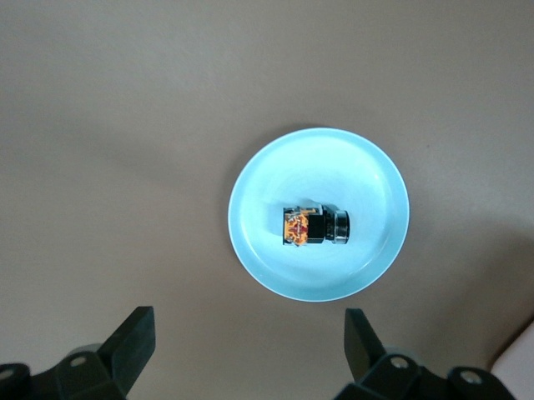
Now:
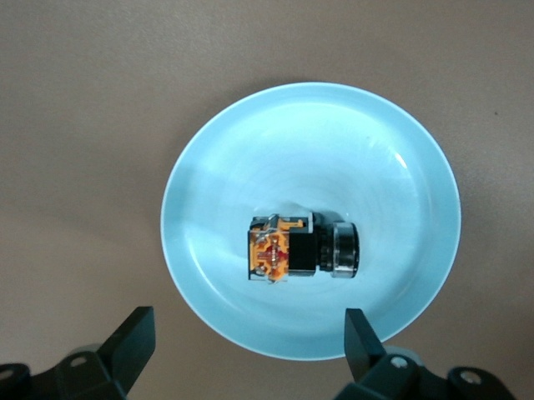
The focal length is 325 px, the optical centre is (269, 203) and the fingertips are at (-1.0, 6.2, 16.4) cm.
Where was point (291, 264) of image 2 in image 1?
[309, 234]
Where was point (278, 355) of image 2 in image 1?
[298, 298]
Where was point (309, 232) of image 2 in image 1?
[320, 214]
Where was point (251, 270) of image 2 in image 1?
[284, 238]
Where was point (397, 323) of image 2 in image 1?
[371, 277]
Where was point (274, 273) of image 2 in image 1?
[299, 240]
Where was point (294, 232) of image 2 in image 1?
[311, 215]
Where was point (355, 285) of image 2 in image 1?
[346, 252]
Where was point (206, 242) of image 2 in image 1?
[253, 225]
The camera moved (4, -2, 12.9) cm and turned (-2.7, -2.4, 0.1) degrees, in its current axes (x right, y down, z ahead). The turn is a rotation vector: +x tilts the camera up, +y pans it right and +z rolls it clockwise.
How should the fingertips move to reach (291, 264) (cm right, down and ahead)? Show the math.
In image 1: (309, 234)
Lens distortion: small
Without the rotation = (309, 234) rotated by (2.7, 2.4, -0.1) degrees = (323, 219)
Disparity in y = 219 - 264 = -45 px
Pixels from centre = 219 - 203 = 16 px
Depth = (focal length * move down - pixels from centre * move ahead) / disparity = (325 * (-2) - 16 * 12.9) / (-45) = (-650 - 206.4) / (-45) = -856.4 / (-45) = 19.0 cm
Right of the camera = (x - centre x) * depth / focal length = (291 - 269) * 19.0 / 325 = 1.3 cm
Down from the camera = (y - centre y) * depth / focal length = (264 - 203) * 19.0 / 325 = 3.6 cm
Offset = (right, down, depth) - fingertips = (1.3, 3.6, 19.0) - (-1.0, 6.2, 16.4) = (2.3, -2.6, 2.6) cm
Would closing now pinch that exact spot? no
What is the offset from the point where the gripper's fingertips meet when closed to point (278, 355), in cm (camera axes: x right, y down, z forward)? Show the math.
In image 1: (298, 298)
Lens distortion: small
Without the rotation = (298, 298) rotated by (2.7, 2.4, -0.1) degrees = (311, 282)
Disparity in y = 282 - 355 = -73 px
Pixels from centre = 282 - 203 = 79 px
Depth = (focal length * move down - pixels from centre * move ahead) / disparity = (325 * (-2) - 79 * 12.9) / (-73) = (-650 - 1019.1) / (-73) = -1669.1 / (-73) = 22.9 cm
Right of the camera = (x - centre x) * depth / focal length = (278 - 269) * 22.9 / 325 = 0.6 cm
Down from the camera = (y - centre y) * depth / focal length = (355 - 203) * 22.9 / 325 = 10.7 cm
Offset = (right, down, depth) - fingertips = (0.6, 10.7, 22.9) - (-1.0, 6.2, 16.4) = (1.6, 4.5, 6.5) cm
Would closing now pinch that exact spot? no
